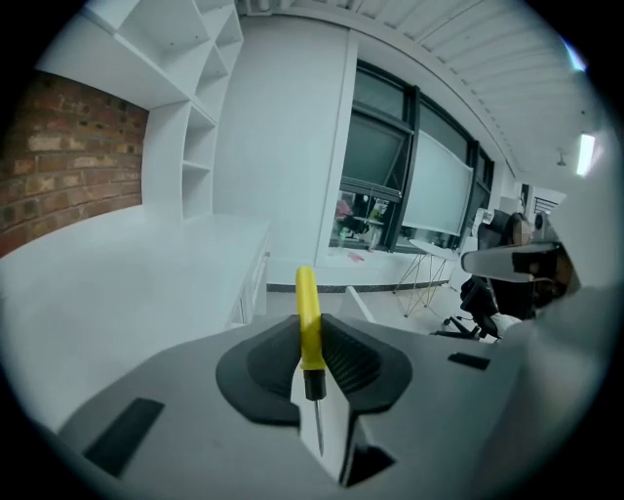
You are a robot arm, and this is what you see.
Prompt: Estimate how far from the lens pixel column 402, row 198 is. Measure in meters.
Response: roughly 1.488 metres

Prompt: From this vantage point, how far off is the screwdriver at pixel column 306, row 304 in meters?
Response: roughly 0.114 metres

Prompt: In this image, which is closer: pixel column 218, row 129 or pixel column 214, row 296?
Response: pixel column 214, row 296

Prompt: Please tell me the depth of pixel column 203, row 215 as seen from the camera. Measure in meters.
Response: roughly 0.678 metres

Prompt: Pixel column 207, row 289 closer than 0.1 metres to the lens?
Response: no

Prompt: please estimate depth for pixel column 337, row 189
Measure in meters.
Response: roughly 1.109 metres

